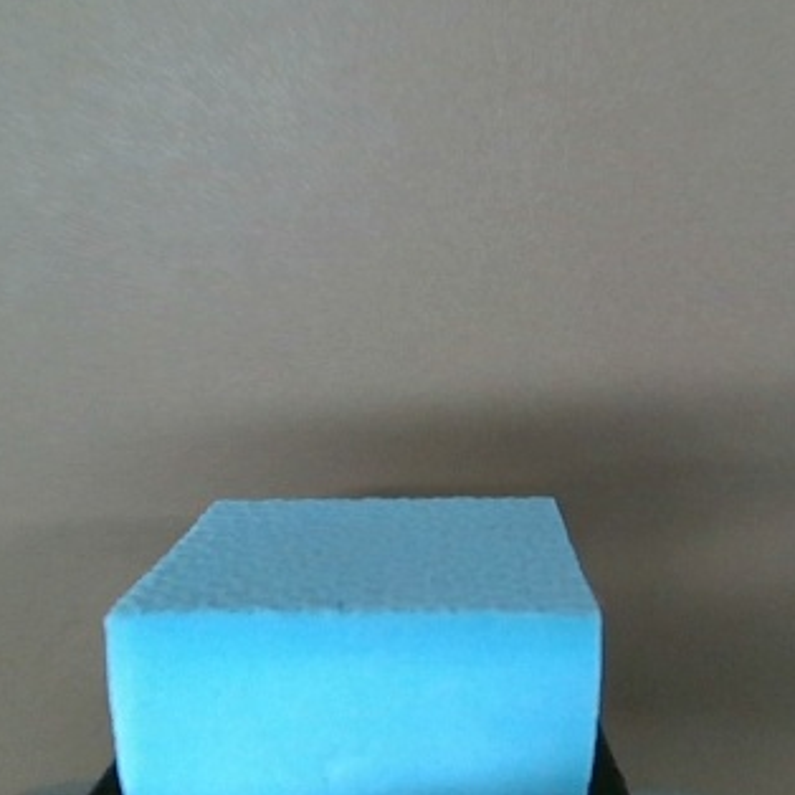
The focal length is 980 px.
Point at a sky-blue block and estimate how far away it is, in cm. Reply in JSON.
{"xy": [355, 682], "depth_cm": 12.3}
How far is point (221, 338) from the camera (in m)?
0.218
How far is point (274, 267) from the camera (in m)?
0.217
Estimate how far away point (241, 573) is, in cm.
13.7
